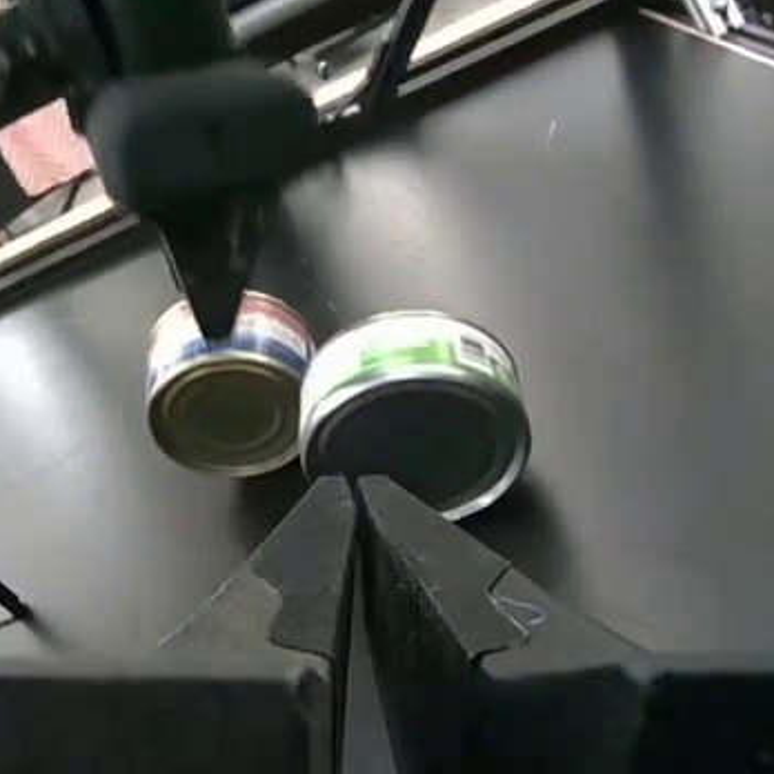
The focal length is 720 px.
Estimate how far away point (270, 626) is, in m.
0.062
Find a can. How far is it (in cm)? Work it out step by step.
Position in the image: (412, 405)
Opposite edges: (309, 373), (530, 443)
Size in the image = sqrt((530 - 309)**2 + (443 - 373)**2) = 232 px
Actual size ~ 8.0 cm
Depth = focal length * actual size / size in the image = 720 * 8.0 / 232 = 24.8 cm
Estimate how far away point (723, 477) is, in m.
0.251
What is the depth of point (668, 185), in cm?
38.7
